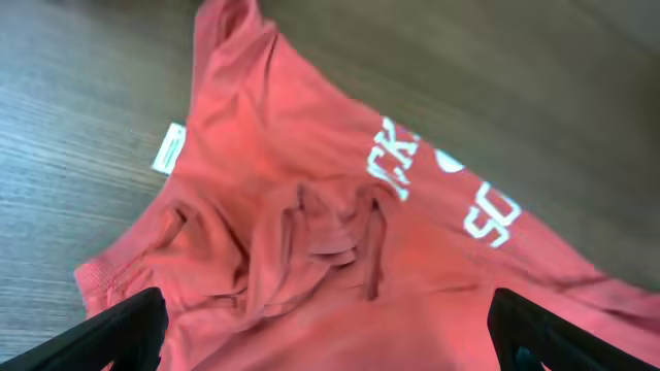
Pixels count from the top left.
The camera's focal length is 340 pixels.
- the small white tag seen at [168, 147] forward offset from the fingertips along the gripper's pointing direction: 5.4 inches
- required lateral move for the small white tag seen at [168, 147]: left
